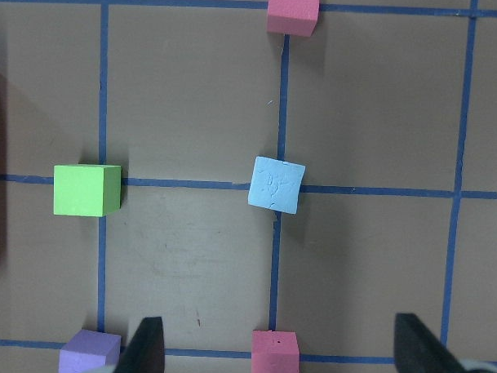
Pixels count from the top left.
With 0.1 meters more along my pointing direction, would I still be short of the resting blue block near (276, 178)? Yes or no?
yes

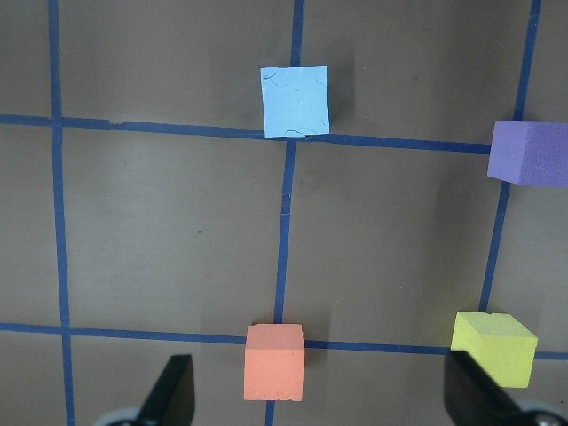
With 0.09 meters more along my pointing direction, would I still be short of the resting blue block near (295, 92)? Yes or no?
yes

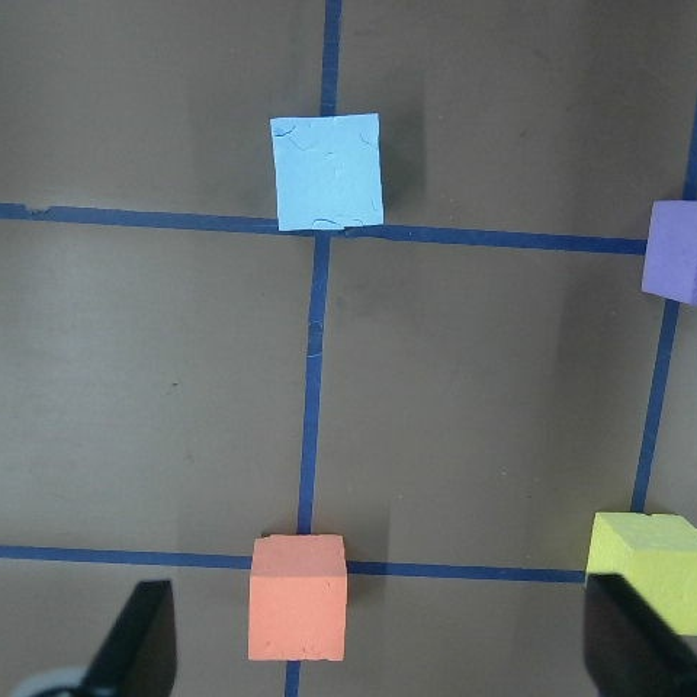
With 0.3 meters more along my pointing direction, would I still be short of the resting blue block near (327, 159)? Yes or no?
no

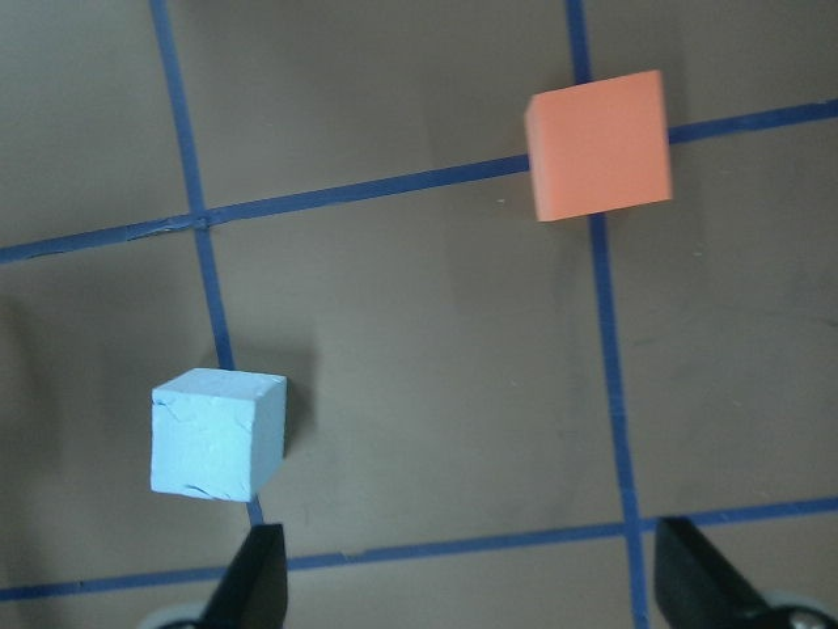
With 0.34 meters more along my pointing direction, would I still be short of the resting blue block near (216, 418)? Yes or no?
no

